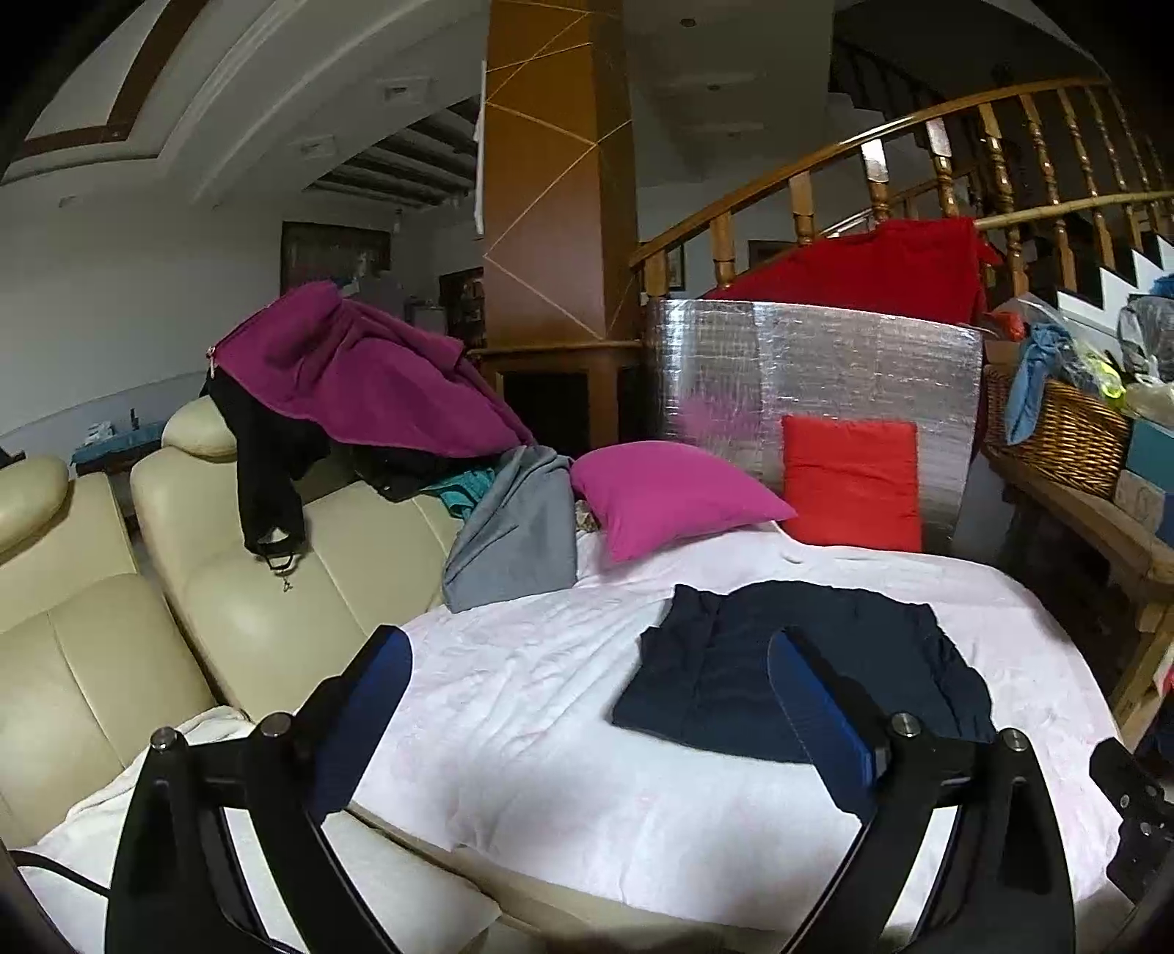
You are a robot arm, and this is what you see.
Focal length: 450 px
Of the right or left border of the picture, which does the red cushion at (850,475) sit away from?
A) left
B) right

A)

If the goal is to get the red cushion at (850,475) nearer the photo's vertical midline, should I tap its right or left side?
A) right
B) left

A)

